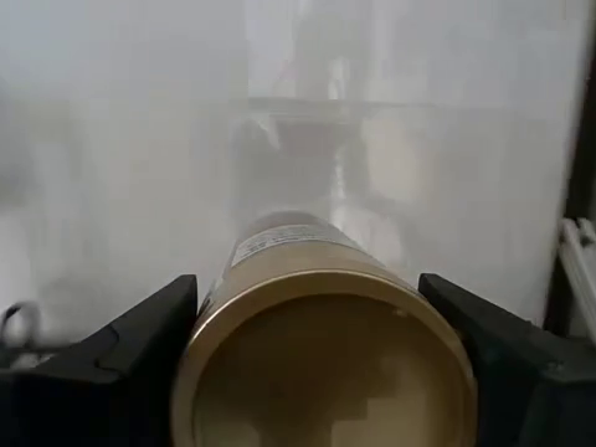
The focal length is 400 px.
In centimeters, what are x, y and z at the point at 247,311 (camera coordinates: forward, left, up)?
(7.0, 0.9, -1.5)

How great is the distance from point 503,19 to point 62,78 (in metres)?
0.323

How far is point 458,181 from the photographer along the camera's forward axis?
320 mm

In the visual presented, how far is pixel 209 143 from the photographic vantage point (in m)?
0.304

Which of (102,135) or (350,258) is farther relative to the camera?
(102,135)

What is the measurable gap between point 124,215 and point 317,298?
0.281m

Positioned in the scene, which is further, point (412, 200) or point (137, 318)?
point (412, 200)

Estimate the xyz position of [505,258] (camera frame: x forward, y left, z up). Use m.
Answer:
(0.338, -0.169, -0.029)

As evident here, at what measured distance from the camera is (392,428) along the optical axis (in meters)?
0.077

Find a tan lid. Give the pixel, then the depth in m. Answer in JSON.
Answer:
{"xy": [324, 374], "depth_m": 0.075}

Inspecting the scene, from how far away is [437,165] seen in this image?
12.45 inches

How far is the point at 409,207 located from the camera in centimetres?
32.3

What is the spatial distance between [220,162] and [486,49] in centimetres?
21.0

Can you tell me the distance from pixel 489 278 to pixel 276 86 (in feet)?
0.760

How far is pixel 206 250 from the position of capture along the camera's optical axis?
0.324m

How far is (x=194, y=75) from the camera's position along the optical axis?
0.292 m

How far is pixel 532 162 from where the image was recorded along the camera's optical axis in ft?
1.048

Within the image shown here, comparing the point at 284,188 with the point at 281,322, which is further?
the point at 284,188
